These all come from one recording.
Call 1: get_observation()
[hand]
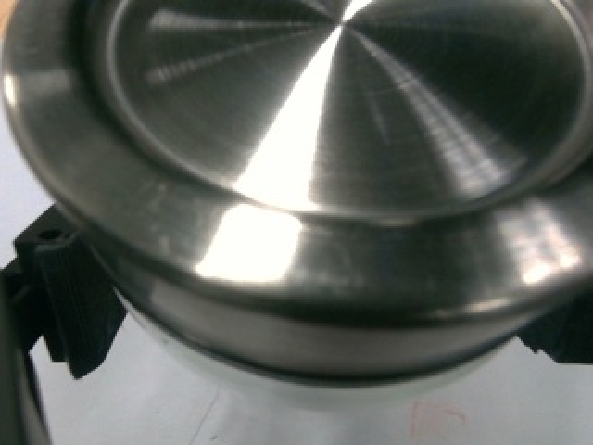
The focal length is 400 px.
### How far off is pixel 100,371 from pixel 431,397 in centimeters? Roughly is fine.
16 centimeters

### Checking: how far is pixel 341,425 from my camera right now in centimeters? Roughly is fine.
19 centimeters

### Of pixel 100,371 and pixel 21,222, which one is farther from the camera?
pixel 21,222

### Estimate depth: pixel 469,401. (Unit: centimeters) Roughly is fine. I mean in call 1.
19 centimeters

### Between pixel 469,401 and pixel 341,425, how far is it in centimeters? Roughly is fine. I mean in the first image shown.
6 centimeters

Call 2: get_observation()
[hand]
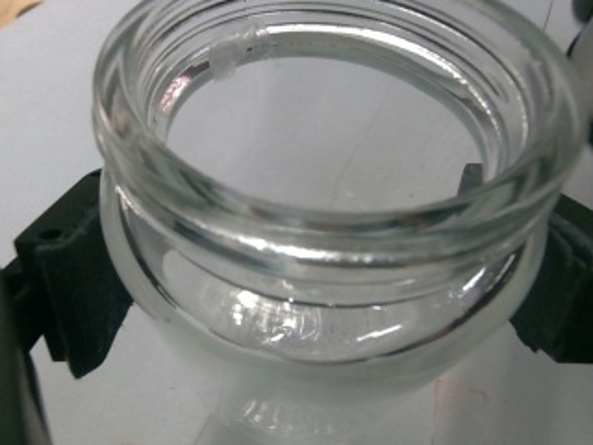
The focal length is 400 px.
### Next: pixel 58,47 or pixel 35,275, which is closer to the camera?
pixel 35,275

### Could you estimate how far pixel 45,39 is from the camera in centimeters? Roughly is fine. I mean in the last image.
31 centimeters

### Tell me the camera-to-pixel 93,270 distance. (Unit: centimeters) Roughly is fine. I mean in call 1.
8 centimeters

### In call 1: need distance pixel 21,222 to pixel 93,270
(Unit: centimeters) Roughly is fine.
20 centimeters

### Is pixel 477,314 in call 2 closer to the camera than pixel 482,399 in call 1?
yep

